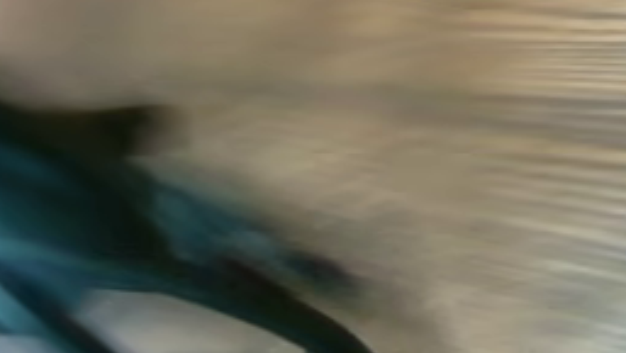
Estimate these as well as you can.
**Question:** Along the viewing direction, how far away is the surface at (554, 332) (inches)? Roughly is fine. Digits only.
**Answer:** 8

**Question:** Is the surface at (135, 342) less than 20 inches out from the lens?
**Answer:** Yep.

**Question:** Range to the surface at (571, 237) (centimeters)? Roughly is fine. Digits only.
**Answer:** 20

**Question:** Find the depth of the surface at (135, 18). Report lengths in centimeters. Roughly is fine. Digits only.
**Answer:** 31

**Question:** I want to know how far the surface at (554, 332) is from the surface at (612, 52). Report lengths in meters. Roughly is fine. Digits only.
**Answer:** 0.08

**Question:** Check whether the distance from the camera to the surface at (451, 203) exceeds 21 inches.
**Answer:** Nope.

